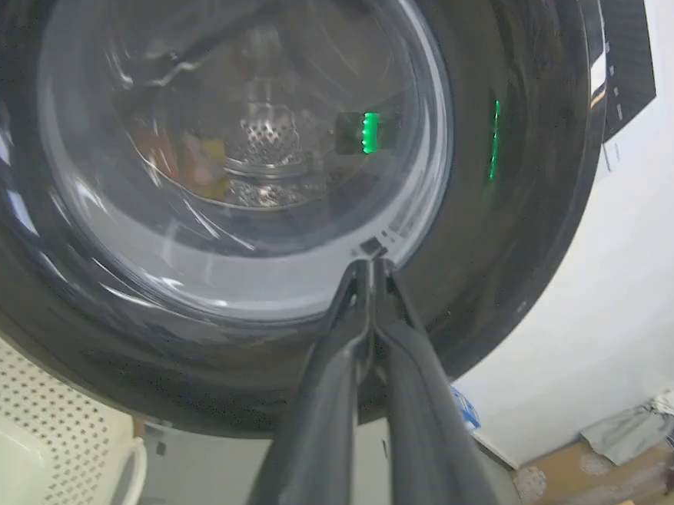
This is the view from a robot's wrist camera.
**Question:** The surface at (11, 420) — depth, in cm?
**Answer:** 46.3

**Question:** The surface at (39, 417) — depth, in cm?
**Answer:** 46.6

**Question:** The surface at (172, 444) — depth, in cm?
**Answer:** 66.5

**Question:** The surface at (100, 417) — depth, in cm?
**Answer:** 46.5

